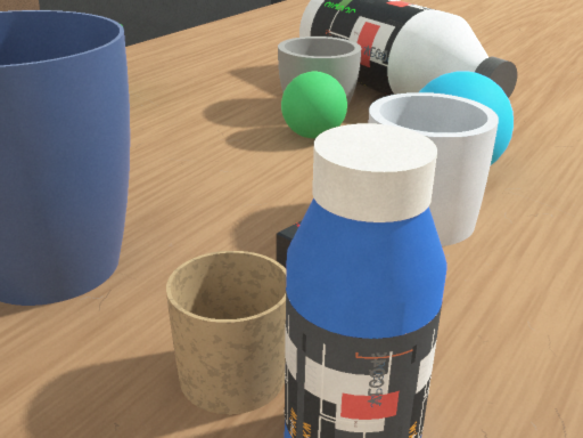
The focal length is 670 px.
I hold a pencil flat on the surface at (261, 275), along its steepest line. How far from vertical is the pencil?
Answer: 2°
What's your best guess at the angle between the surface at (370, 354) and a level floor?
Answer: 90°
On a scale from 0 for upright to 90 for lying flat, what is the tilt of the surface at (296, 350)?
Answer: 0°
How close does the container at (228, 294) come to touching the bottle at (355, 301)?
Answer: 1.0 centimetres
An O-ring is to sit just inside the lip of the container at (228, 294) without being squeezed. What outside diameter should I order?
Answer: 3.9 centimetres
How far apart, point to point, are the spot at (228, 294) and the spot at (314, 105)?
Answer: 19.6 centimetres
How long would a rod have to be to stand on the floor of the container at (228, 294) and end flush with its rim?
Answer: 3.7 centimetres
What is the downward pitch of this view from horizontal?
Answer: 29°
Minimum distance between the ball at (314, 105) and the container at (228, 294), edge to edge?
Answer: 19.2 centimetres
